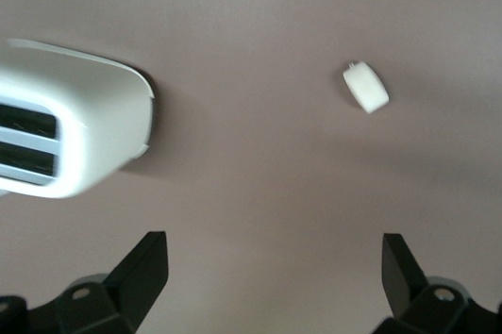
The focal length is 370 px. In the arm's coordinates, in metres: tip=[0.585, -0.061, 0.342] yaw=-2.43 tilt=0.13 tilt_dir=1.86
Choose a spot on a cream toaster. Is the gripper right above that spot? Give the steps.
Cream toaster: at (68, 123)
Spot straight below the gripper: (303, 110)
Offset right in the image ≈ -0.223 m
Offset up in the image ≈ 0.019 m, after correcting for the viewing angle (in raw pixels, the point is below the landing spot)
Image right, in the arm's axes = (cos(yaw), sin(yaw)) = (cos(-2.43), sin(-2.43)) = (-0.757, -0.653)
Image up, in the arm's axes = (-sin(yaw), cos(yaw)) = (0.653, -0.757)
Move = offset right · image right + offset up · image up = -0.223 · (-0.757, -0.653) + 0.019 · (0.653, -0.757) = (0.181, 0.131) m
Goal = tip + move = (0.585, -0.061) + (0.181, 0.131) = (0.766, 0.070) m
Length of the move = √(0.181² + 0.131²) = 0.223 m
Lined up (within 0.02 m)? 0.223 ≥ 0.02, so no
